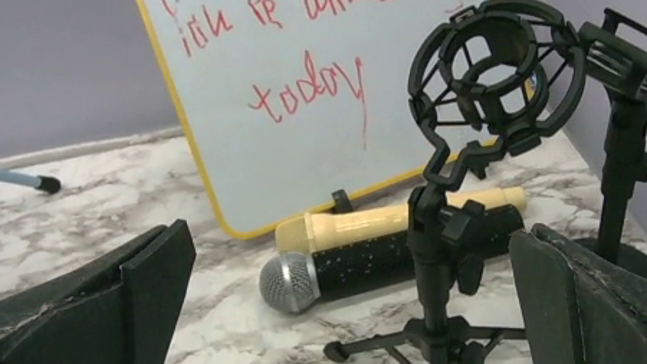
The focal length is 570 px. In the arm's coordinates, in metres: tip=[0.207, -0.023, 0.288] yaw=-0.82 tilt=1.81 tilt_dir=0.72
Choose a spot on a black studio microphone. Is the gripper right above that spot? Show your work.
Black studio microphone: at (295, 281)
Spot straight below the gripper: below the image
Offset right in the image ≈ -0.092 m
Offset up in the image ≈ 0.205 m
Image right, in the arm's axes = (cos(yaw), sin(yaw)) = (cos(-0.82), sin(-0.82)) = (0.682, -0.731)
Image up, in the arm's axes = (-sin(yaw), cos(yaw)) = (0.731, 0.682)
Move = offset right · image right + offset up · image up = -0.092 · (0.682, -0.731) + 0.205 · (0.731, 0.682) = (0.087, 0.207) m
New position = tip + move = (0.207, -0.023) + (0.087, 0.207) = (0.294, 0.184) m
Distance to move = √(0.087² + 0.207²) = 0.225 m
Lined up (within 0.02 m)? 0.225 ≥ 0.02, so no
